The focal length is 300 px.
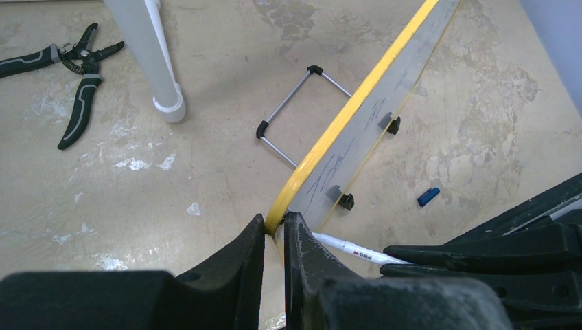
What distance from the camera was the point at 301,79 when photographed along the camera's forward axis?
1.492ft

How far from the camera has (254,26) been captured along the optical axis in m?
0.456

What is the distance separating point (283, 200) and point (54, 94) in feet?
1.298

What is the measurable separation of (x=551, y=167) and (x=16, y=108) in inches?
33.23

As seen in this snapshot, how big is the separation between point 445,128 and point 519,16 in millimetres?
359

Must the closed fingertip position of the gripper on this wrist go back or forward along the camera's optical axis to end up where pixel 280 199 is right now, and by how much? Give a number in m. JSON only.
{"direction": "back", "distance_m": 0.024}

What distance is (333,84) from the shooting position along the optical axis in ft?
1.535

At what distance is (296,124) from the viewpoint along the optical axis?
1.434 ft

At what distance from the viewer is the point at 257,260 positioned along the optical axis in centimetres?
11.0

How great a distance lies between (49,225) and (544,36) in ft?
3.202

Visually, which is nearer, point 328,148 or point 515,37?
point 328,148

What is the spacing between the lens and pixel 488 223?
485 millimetres

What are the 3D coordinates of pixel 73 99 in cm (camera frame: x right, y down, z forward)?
(-28.1, -8.6, 36.8)

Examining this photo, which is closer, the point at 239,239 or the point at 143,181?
the point at 239,239

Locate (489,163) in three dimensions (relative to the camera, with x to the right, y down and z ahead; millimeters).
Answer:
(341, -8, 513)

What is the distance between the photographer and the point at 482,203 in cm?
49.0

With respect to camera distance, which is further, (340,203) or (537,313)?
(340,203)

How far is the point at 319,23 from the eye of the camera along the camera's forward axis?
0.488 m

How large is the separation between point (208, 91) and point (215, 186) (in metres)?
0.135

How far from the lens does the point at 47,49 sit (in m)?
0.367

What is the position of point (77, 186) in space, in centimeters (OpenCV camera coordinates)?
(-26.0, 2.3, 34.8)

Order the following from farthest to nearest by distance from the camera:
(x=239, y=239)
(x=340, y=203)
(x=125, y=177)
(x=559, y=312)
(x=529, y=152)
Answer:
(x=529, y=152)
(x=340, y=203)
(x=125, y=177)
(x=559, y=312)
(x=239, y=239)

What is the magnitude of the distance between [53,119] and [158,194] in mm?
156

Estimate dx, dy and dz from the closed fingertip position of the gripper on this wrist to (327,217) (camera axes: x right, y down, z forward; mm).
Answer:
(53, 46, 267)

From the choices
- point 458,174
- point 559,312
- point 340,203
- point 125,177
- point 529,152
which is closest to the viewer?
point 559,312

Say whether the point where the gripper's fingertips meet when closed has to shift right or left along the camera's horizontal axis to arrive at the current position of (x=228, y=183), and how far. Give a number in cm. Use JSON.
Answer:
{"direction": "left", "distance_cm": 8.1}

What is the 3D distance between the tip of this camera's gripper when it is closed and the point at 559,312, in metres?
0.168
